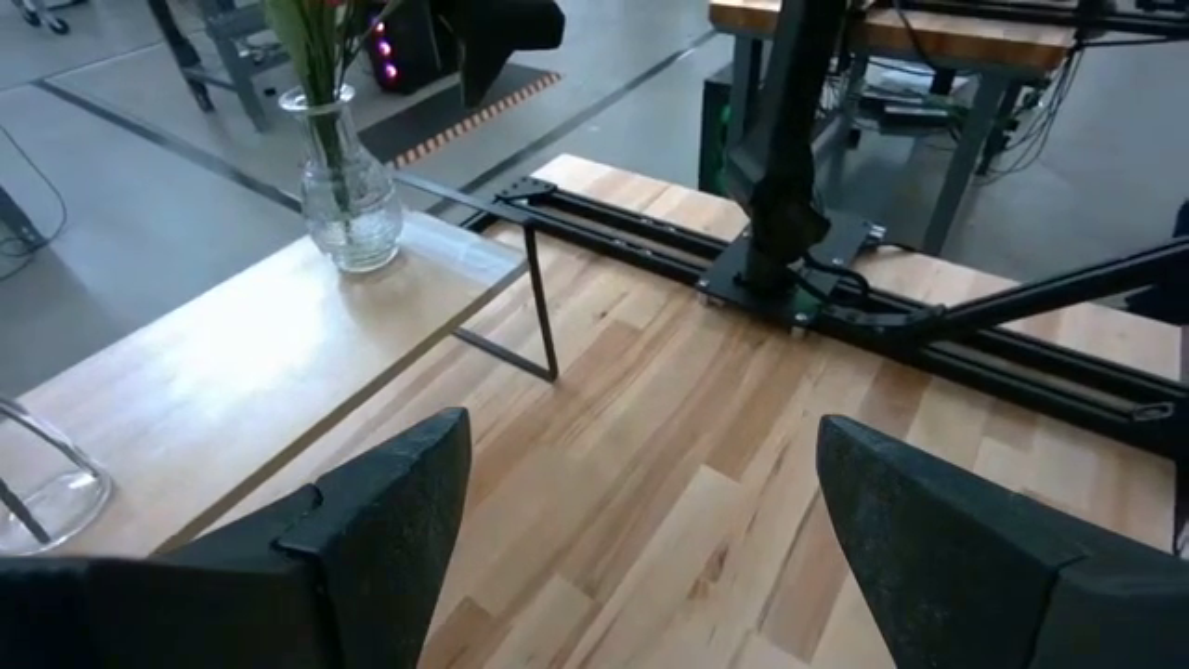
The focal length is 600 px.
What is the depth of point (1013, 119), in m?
2.309
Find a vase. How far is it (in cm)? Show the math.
Location: (353, 210)
Edge pixels: (317, 105), (372, 271)
Size in the image = √((372 - 317)² + (271 - 105)²) = 175 px
Real size ≈ 12.5 cm
Depth = focal length × real size / size in the image = 600 × 12.5 / 175 = 42.9 cm
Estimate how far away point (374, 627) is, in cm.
7.1
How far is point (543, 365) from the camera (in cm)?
60.0
